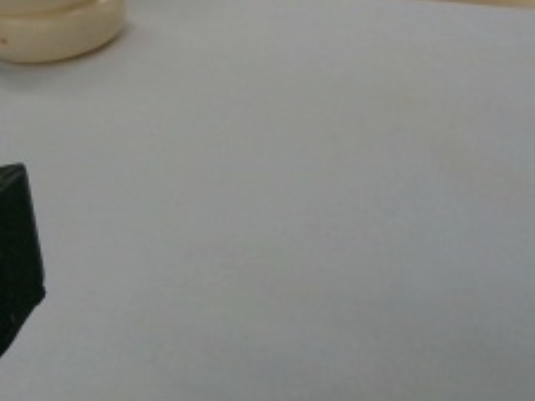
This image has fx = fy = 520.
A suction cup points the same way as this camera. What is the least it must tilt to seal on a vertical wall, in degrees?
40 degrees
